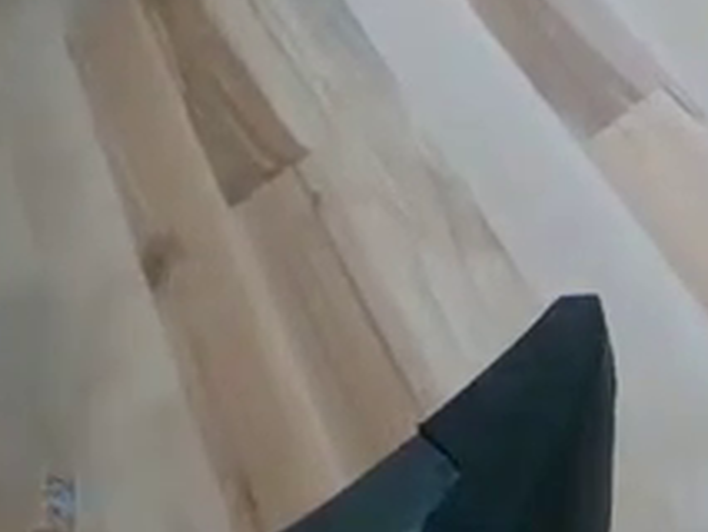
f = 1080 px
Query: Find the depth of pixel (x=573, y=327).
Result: 3.8 in
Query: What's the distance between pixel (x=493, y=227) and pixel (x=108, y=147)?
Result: 8.4 in
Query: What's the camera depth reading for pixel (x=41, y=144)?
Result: 22.0 in
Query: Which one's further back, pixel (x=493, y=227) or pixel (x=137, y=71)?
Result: pixel (x=137, y=71)
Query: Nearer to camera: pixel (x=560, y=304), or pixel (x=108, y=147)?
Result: pixel (x=560, y=304)
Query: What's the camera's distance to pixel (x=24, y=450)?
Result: 18.5 in
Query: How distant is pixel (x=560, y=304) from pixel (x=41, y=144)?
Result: 19.2 in
